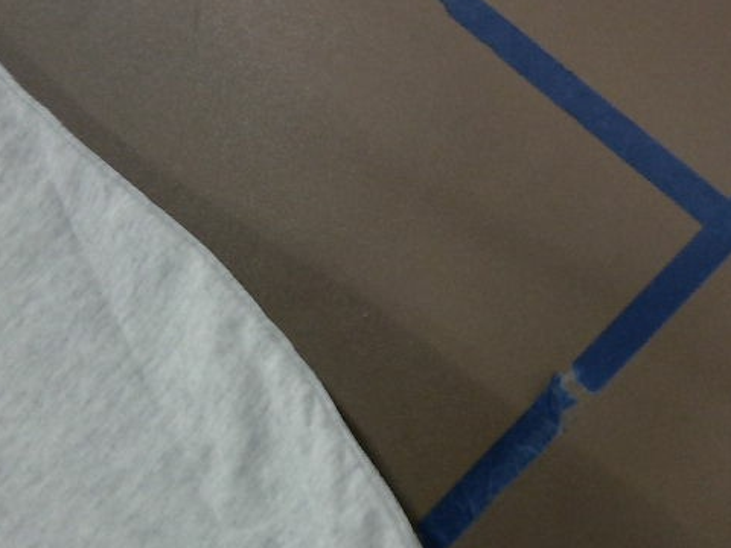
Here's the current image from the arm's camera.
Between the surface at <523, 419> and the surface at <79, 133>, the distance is 16.3 cm.
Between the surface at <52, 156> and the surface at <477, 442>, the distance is 15.6 cm.
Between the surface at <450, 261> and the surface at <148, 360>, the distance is 9.2 cm.
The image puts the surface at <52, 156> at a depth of 22.1 cm.
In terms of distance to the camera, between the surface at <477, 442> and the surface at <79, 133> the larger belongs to the surface at <79, 133>.
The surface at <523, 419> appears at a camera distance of 19.1 cm.
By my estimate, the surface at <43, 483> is 20.3 cm from the camera.
